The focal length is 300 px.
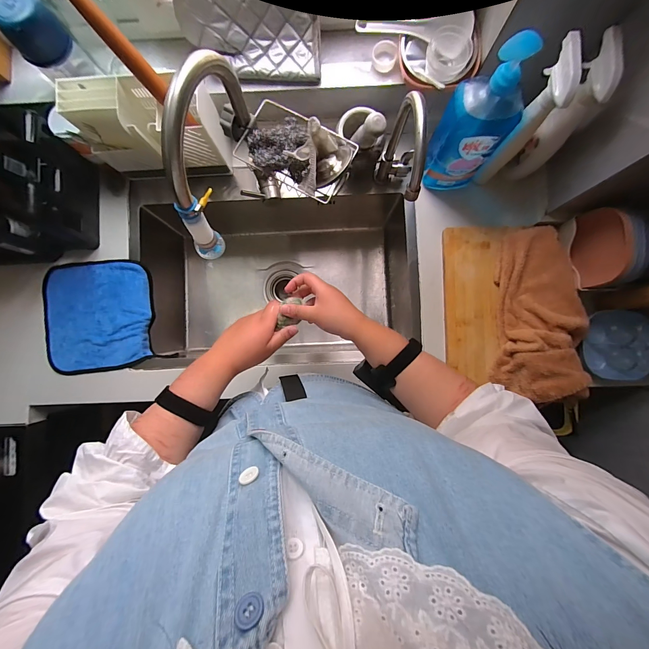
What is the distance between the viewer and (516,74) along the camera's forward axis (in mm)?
430

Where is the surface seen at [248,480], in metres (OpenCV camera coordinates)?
(-0.054, 0.112, 0.215)

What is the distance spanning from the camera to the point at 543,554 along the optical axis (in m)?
0.168

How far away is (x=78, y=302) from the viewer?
2.212ft

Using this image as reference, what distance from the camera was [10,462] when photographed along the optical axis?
0.653m

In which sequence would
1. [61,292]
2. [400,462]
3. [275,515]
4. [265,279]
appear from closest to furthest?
[275,515] → [400,462] → [61,292] → [265,279]

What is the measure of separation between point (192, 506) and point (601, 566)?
24.4cm

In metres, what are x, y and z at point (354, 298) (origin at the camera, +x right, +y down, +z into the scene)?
(0.088, -0.078, 0.889)

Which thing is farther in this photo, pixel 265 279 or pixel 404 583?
pixel 265 279

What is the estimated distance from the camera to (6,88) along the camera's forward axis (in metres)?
0.577

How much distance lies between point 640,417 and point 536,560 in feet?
2.696

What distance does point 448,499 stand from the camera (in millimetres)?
199

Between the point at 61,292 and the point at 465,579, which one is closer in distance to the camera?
the point at 465,579

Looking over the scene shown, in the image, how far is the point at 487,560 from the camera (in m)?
0.168

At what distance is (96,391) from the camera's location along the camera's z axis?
0.740 meters

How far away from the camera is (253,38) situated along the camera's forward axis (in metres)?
0.557

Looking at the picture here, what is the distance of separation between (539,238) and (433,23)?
44.8 centimetres

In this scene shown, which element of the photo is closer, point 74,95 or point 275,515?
point 275,515

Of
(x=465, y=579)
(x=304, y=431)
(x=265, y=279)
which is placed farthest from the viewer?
(x=265, y=279)

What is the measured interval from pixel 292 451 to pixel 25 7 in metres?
0.785

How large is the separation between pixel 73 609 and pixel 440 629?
0.206 metres

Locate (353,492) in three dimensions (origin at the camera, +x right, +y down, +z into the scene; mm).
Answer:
(20, 112, 201)

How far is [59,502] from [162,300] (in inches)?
21.65
